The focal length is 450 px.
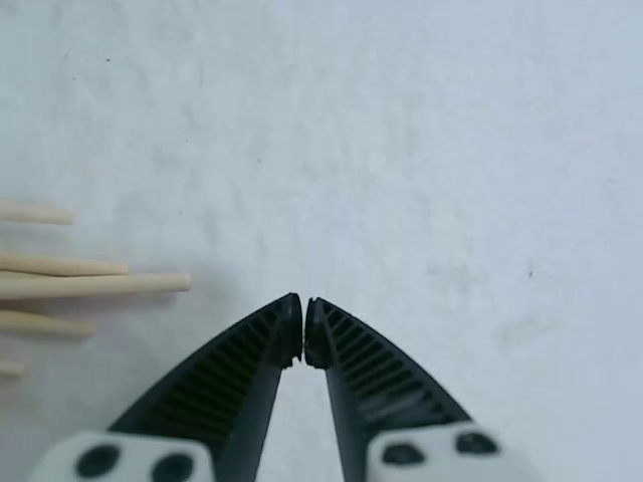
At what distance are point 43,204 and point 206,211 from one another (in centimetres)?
4.9

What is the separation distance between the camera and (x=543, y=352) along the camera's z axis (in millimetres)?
222

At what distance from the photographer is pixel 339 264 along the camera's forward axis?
0.184 m

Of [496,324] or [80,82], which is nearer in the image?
[80,82]

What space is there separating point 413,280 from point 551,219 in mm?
91

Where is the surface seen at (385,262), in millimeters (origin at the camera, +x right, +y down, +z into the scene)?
(23, 9, 194)

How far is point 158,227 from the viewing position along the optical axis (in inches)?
5.98

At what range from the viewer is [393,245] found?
19.6 centimetres

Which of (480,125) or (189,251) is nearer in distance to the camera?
(189,251)

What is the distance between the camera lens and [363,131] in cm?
19.8

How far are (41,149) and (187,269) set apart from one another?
0.058 m

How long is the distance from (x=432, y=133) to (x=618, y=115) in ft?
0.431

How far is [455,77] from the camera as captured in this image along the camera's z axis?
0.224 metres

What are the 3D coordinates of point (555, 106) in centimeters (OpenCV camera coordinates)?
(12.1, -7.3, 24.7)

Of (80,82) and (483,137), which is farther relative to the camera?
(483,137)

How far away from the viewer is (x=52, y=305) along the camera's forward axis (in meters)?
0.138

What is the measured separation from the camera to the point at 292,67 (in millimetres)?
189

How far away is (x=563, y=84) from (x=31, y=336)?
0.272 meters

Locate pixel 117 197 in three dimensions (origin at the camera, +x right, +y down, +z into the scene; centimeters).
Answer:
(-7.0, -1.4, 14.9)

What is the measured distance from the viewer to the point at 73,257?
0.141m

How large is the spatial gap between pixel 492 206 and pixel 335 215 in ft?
0.281
